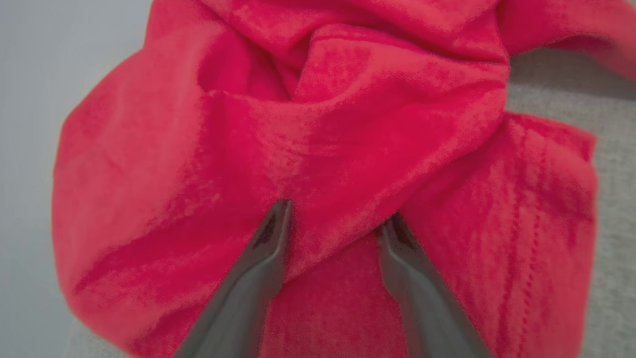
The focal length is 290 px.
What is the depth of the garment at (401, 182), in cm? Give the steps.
Actual span: about 17.6 cm
Opposite edges: (54, 182), (596, 182)
Apparent span = 596 - 54 = 542 px
Distance = focal length * actual span / apparent span = 290 * 17.6 / 542 = 9.4 cm
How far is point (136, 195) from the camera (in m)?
0.087
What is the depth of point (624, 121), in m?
0.092
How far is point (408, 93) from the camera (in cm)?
8.1
